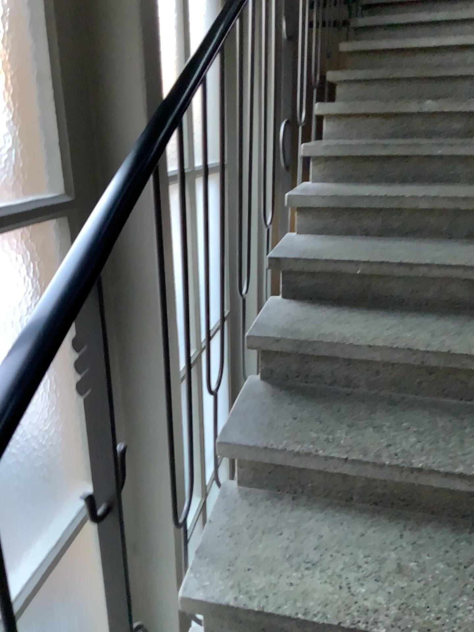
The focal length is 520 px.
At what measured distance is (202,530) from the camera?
4.11ft

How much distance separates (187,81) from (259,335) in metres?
0.83

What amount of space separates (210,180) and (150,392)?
0.72 m

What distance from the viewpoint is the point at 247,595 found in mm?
1066

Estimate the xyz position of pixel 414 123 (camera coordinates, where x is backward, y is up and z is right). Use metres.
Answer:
(-2.38, 0.85, 0.82)

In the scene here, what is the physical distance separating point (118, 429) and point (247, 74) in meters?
1.14

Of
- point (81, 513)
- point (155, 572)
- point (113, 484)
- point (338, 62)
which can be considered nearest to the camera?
point (113, 484)

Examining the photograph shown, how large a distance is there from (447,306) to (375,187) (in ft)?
1.91

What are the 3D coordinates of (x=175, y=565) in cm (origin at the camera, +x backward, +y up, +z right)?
(-181, -89, -21)

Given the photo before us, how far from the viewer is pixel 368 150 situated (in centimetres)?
219

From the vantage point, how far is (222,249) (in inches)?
56.5

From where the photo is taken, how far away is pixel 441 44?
9.28 ft

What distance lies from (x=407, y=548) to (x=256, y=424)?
0.45 metres

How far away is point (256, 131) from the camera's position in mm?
1659

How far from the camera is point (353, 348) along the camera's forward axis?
150 centimetres

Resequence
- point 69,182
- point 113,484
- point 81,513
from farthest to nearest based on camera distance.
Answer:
point 81,513, point 69,182, point 113,484

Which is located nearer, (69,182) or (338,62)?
(69,182)

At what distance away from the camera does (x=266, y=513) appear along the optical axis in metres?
1.28

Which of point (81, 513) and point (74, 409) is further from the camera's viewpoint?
point (74, 409)

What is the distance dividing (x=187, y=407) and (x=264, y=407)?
37 centimetres

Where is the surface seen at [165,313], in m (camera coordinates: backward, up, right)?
(-1.52, -0.01, -0.21)

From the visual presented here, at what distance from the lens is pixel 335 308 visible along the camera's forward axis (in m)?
1.77

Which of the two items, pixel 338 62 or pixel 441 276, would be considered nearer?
pixel 441 276
